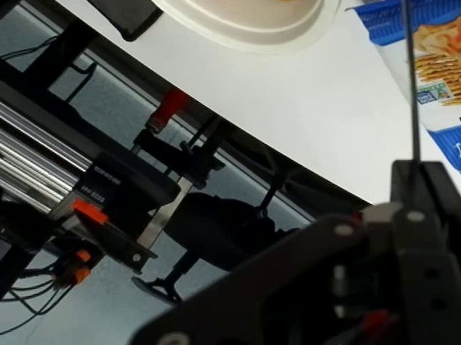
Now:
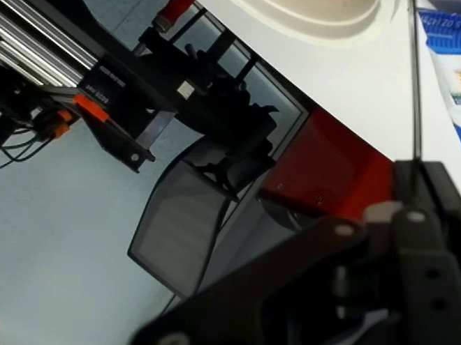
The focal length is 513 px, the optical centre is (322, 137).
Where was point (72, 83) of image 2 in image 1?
[69, 187]
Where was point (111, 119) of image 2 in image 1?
[110, 222]
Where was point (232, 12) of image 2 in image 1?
[211, 90]
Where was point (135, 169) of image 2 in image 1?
[138, 269]
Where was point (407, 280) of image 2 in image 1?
on the gripper
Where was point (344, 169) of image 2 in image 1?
hidden
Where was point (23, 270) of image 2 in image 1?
out of view
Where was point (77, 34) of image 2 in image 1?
[69, 136]
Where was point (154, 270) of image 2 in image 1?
out of view
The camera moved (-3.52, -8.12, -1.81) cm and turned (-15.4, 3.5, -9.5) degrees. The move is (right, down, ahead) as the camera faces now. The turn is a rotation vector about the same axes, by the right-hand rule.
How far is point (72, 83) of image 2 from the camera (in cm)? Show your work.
In image 1: (69, 187)
Lens distortion: small
Corrected for the turn = (69, 187) rotated by (15.4, -3.5, 9.5) degrees = (29, 0)
Shift in y = 0 − 83 = -83 px
Pixels from centre = 0 − 137 = -137 px
Depth = (focal length × move down − pixels from centre × move ahead) / shift = (513 × (-8.12) − (-137) × (-1.81)) / (-83) = (-4165.56 − 247.97) / (-83) = -4413.53 / (-83) = 53.2 cm
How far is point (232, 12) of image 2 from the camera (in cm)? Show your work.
In image 1: (211, 90)
Lens distortion: small
Corrected for the turn = (211, 90) rotated by (15.4, -3.5, 9.5) degrees = (191, -80)
Shift in y = -80 − 12 = -92 px
Pixels from centre = -80 − 137 = -217 px
Depth = (focal length × move down − pixels from centre × move ahead) / shift = (513 × (-8.12) − (-217) × (-1.81)) / (-92) = (-4165.56 − 392.77) / (-92) = -4558.33 / (-92) = 49.5 cm
